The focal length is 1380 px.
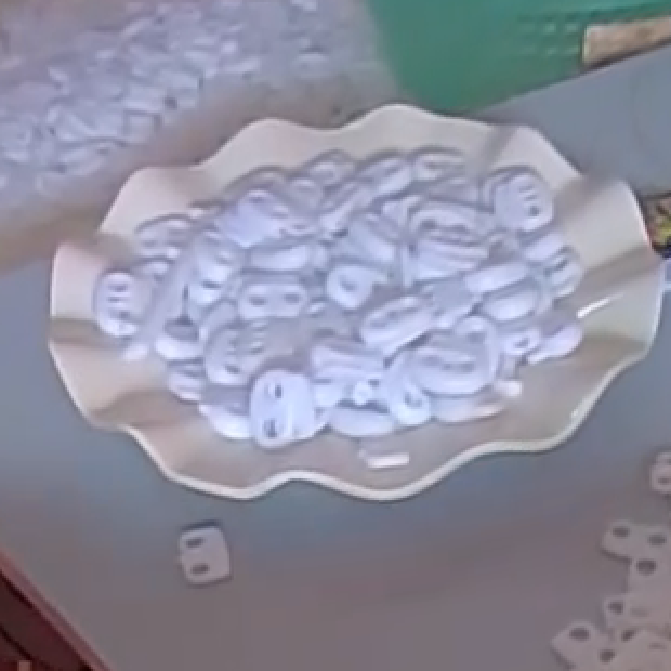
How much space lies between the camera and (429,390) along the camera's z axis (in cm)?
38.1

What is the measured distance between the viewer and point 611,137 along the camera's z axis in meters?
0.518

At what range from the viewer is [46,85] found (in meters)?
0.737

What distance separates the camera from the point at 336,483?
355 millimetres

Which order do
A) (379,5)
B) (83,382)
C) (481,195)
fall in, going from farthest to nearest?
(379,5) → (481,195) → (83,382)

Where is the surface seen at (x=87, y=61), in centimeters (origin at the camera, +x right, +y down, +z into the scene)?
(-12.5, -13.9, 72.8)

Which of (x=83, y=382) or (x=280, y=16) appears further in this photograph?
(x=280, y=16)

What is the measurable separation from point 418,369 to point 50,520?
0.125 metres

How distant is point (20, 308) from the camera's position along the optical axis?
0.436m

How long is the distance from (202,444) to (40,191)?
1.105ft

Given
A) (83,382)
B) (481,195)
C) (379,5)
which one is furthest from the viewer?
(379,5)

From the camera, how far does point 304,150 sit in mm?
489

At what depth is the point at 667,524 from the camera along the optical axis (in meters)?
0.356

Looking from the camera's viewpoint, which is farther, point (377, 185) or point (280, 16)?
point (280, 16)

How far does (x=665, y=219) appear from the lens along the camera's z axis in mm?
443

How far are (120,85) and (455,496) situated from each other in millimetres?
405

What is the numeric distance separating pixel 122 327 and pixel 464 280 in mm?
103

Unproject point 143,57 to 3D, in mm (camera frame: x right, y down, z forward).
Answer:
(-94, -137, 703)

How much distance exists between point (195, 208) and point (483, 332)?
4.71 inches

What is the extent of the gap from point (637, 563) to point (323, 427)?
0.309 feet

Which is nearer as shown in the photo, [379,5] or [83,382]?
[83,382]

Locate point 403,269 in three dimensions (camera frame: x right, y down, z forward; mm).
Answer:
(21, -20, 415)

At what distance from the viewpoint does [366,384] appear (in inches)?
15.23
